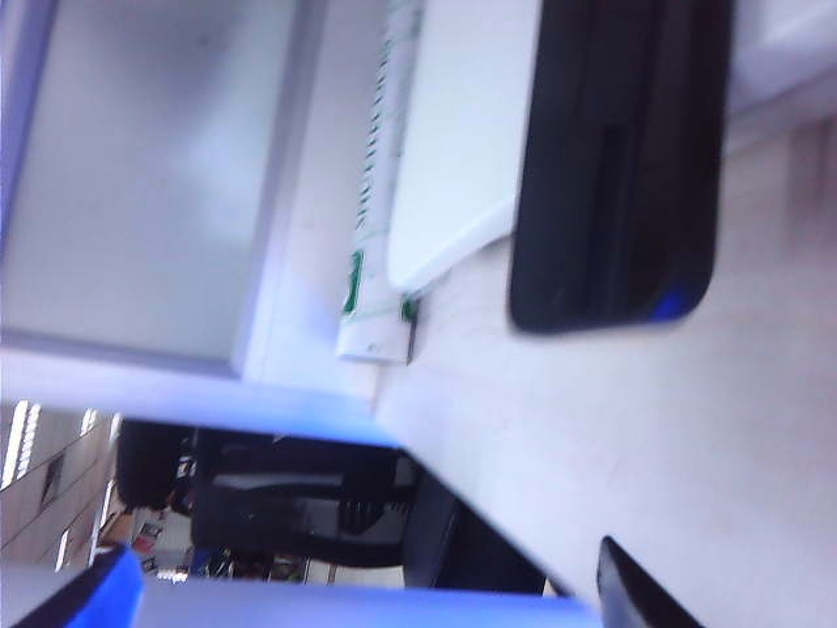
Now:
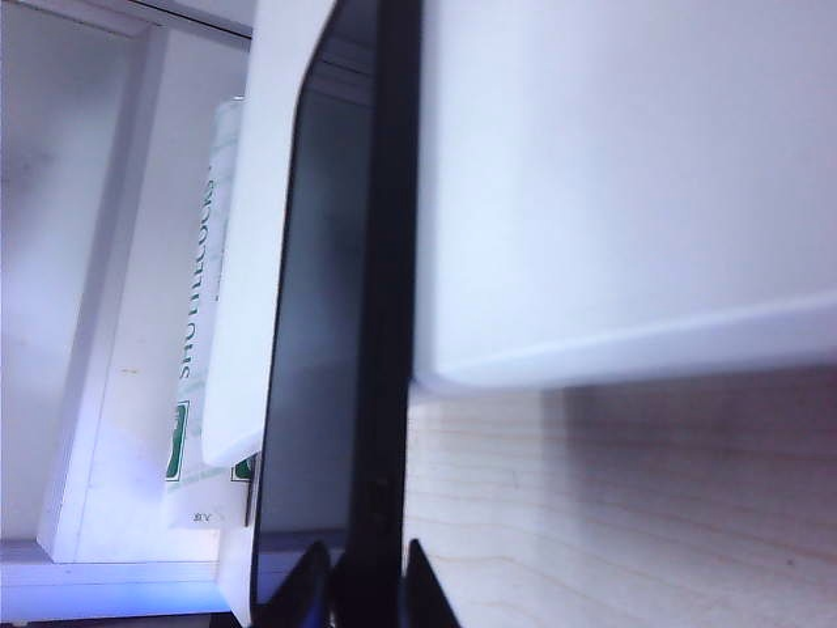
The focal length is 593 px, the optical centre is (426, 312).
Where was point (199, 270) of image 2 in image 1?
[375, 128]
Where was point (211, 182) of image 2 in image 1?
[388, 42]
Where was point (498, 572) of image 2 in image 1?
[716, 326]
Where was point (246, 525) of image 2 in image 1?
[408, 360]
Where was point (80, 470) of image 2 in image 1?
[266, 307]
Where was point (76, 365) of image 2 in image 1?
[263, 217]
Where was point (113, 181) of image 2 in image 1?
[295, 46]
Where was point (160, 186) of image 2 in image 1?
[336, 52]
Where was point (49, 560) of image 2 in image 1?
[240, 378]
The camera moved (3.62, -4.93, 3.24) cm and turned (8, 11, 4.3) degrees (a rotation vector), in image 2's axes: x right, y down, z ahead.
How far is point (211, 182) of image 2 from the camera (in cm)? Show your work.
Match in image 1: (388, 42)
Lens distortion: small
Corrected for the turn = (388, 42) rotated by (-8, -11, -4.3) degrees = (259, 137)
Parallax in x = 259 - 211 = 48 px
Pixels from centre = 259 - 426 = -167 px
Depth = (focal length * move right - pixels from centre * move ahead) / parallax = (593 * 3.62 - (-167) * 3.24) / 48 = (2146.66 - (-541.08)) / 48 = 2687.74 / 48 = 56.0 cm
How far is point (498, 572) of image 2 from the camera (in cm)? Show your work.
Match in image 1: (716, 326)
Lens distortion: small
Corrected for the turn = (716, 326) rotated by (-8, -11, -4.3) degrees = (591, 389)
Parallax in y = 389 - 572 = -183 px
Pixels from centre = 389 - 312 = 77 px
Depth = (focal length * move down - pixels from centre * move ahead) / parallax = (593 * (-4.93) - 77 * 3.24) / (-183) = (-2923.49 - 249.48) / (-183) = -3172.97 / (-183) = 17.3 cm
